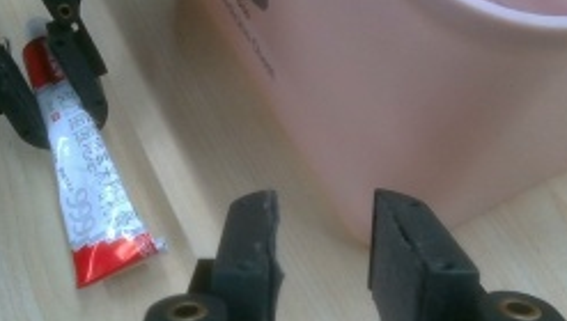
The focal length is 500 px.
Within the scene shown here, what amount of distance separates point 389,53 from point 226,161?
0.375 feet

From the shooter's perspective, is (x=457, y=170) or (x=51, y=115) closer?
(x=457, y=170)

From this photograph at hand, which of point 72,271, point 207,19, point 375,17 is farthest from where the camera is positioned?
point 207,19

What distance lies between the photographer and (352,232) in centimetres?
20.3

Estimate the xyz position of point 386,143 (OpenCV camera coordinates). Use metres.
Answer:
(0.030, -0.005, 0.146)

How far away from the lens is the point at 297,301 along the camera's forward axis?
0.189 m

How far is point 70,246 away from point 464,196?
14.1 cm

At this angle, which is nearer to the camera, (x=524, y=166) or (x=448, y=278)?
(x=448, y=278)

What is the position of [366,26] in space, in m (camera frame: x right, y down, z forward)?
(0.020, -0.032, 0.124)

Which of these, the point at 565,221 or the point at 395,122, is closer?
the point at 395,122

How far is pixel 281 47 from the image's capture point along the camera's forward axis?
183mm

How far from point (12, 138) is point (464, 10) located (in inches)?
7.93

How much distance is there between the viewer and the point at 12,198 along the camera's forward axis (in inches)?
8.14

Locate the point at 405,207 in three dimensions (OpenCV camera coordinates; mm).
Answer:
(22, 9, 92)

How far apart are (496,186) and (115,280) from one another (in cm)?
14.7

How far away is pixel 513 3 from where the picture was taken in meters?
0.269

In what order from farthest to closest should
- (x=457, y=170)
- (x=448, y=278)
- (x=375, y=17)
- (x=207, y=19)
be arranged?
1. (x=207, y=19)
2. (x=457, y=170)
3. (x=375, y=17)
4. (x=448, y=278)

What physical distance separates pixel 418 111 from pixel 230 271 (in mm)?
71

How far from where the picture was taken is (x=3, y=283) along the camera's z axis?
188 mm

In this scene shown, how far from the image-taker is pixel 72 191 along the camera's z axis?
188mm

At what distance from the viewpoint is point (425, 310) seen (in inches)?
2.86

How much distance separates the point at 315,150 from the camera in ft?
0.664

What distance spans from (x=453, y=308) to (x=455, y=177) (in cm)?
8.1
